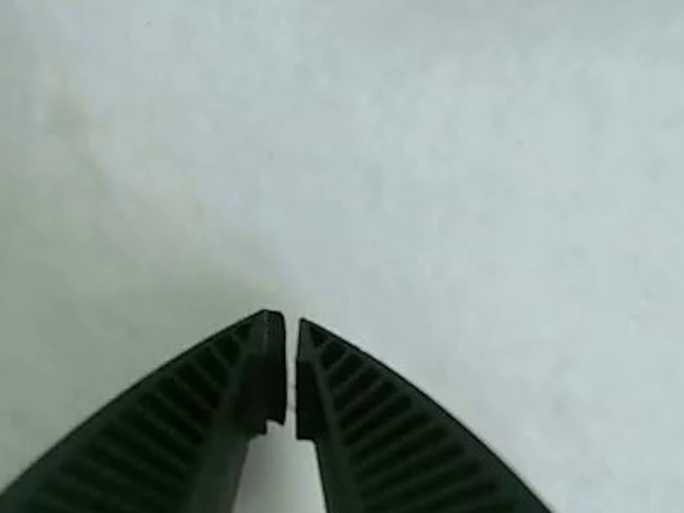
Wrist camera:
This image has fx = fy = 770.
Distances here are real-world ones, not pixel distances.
1. Length of the straight line joining point <120, 47> and point <349, 112>?
4.5 cm
2. Now find how far point <568, 313> is from point <618, 43>.
5.1 cm
3. What's the range from the camera to point <120, 47>?
14.4 cm
4. For this image, determine the depth of point <618, 43>.
14.3 cm
